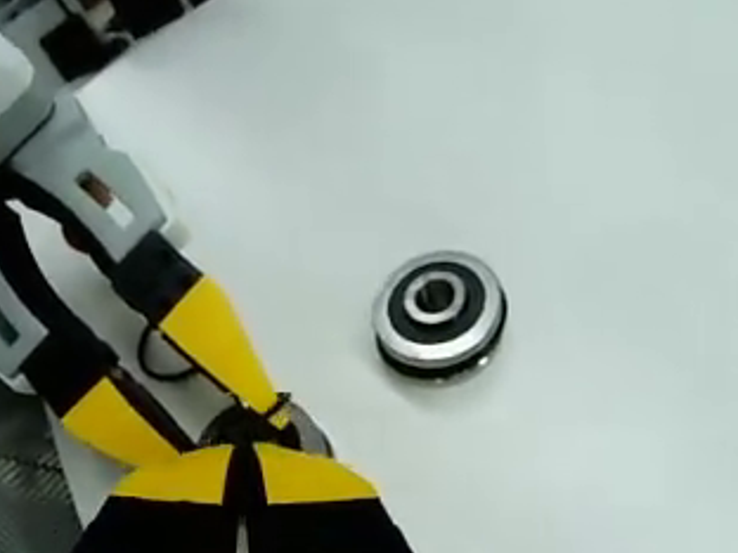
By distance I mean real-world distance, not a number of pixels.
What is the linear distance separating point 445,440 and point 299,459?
5.9cm

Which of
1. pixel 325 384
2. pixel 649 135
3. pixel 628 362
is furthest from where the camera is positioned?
pixel 649 135

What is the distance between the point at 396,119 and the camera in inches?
10.04

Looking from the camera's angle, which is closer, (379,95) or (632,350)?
(632,350)

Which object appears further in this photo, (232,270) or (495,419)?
(232,270)

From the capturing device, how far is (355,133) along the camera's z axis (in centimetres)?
25.9

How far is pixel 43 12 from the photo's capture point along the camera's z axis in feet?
7.88

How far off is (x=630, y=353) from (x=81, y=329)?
0.569 feet

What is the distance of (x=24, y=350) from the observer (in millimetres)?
121

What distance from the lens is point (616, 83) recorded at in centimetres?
22.1

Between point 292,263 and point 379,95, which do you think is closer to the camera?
point 292,263

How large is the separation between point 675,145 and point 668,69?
6.2 centimetres

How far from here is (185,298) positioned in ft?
0.43

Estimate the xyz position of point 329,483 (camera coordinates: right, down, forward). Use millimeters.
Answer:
(-6, 41, 93)

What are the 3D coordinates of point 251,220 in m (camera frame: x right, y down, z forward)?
(-0.057, -0.027, 0.237)

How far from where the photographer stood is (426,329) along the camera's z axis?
15.1cm

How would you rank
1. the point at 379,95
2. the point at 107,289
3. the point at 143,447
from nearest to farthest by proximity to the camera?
the point at 143,447 → the point at 107,289 → the point at 379,95

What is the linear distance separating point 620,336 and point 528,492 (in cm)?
5.7

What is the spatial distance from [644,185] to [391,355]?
0.403ft

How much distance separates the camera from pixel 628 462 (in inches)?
4.93

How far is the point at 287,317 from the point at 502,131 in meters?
0.13

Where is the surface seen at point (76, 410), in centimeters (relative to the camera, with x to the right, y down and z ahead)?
(-7.8, 4.1, 11.9)

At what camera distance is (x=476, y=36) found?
28.6 centimetres
